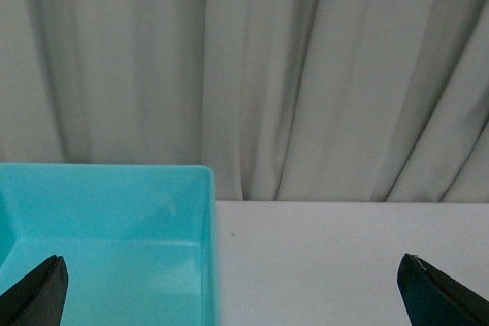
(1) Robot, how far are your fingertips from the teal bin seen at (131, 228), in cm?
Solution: 38.2cm from the fingertips.
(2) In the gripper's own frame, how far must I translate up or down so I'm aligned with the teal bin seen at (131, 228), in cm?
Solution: Move the gripper 22.4cm down.
